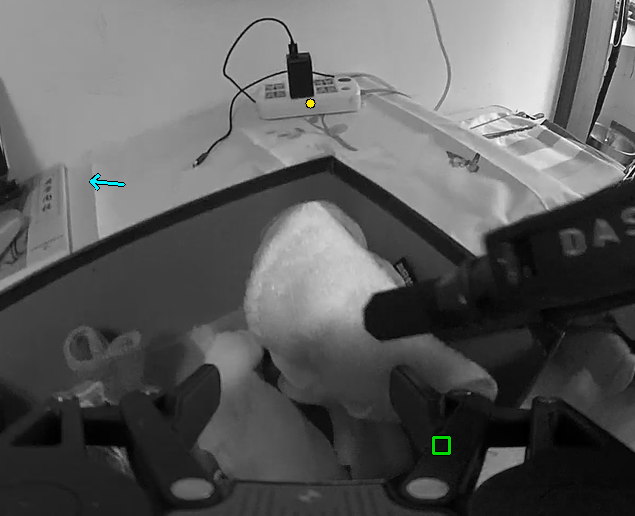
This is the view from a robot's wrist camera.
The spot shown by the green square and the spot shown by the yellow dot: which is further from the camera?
the spot shown by the yellow dot

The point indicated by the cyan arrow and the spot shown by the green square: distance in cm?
~56.7 cm

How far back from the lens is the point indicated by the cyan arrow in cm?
~49.7 cm

